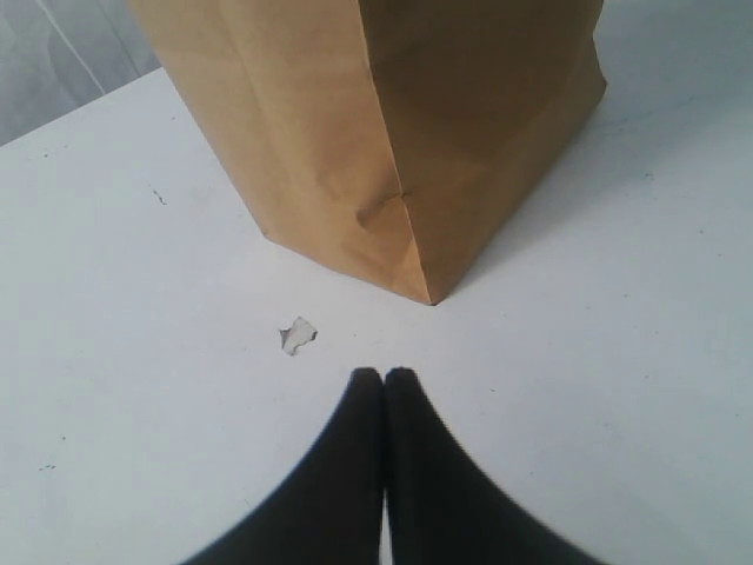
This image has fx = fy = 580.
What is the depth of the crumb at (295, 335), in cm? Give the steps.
Real size ≈ 2.1 cm
Edges: (281, 346), (311, 323)
Size in the image = √((311 - 281)² + (346 - 323)²) = 38 px
Depth = focal length · real size / size in the image = 580 · 2.1 / 38 = 32.1 cm
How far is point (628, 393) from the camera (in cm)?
25.1
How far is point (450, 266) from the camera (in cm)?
30.4
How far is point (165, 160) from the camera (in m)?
0.508
